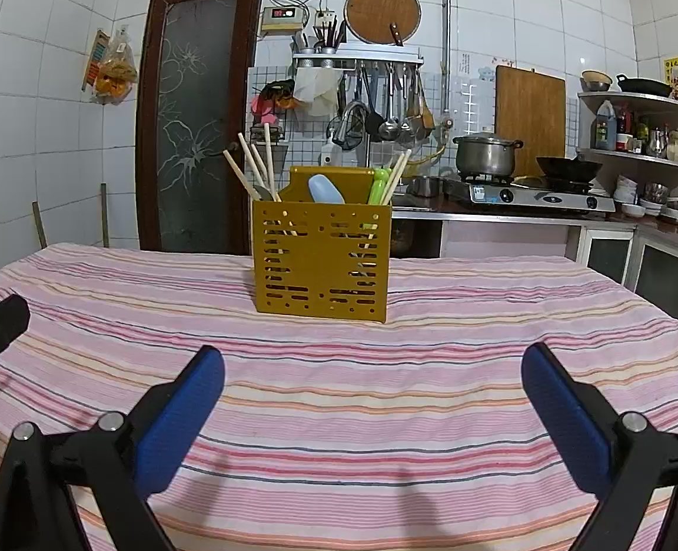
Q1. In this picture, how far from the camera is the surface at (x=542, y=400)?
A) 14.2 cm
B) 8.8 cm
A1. B) 8.8 cm

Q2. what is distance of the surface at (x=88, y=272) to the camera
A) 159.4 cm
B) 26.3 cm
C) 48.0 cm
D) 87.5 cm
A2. C) 48.0 cm

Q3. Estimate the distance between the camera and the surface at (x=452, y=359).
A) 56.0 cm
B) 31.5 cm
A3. B) 31.5 cm

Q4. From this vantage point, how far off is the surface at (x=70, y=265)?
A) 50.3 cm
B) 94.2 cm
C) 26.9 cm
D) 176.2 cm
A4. A) 50.3 cm

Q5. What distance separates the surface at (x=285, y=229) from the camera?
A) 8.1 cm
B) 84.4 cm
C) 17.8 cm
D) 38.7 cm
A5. D) 38.7 cm

